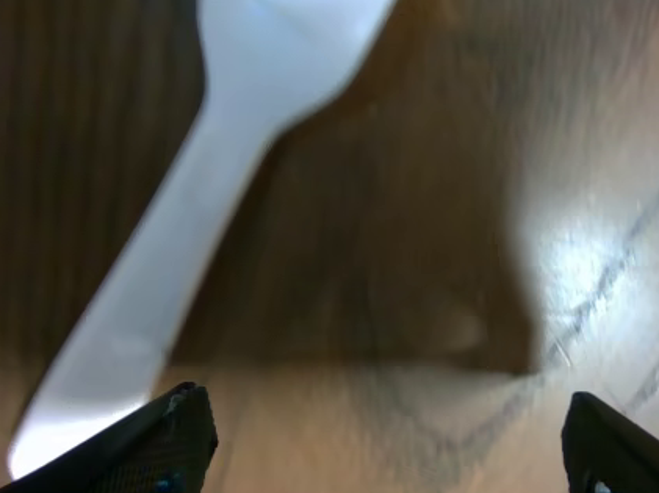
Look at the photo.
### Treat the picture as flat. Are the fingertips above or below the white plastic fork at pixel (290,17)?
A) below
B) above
A

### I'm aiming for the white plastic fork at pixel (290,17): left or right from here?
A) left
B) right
A

